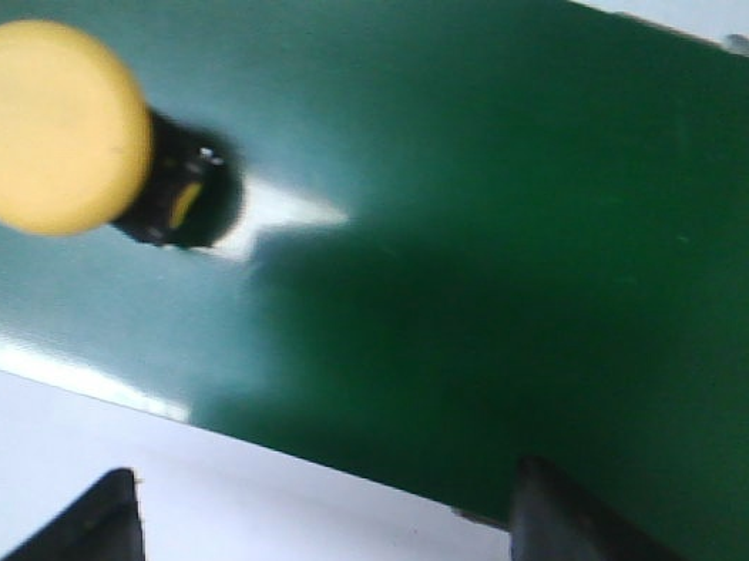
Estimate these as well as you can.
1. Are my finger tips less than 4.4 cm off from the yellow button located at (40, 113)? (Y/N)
N
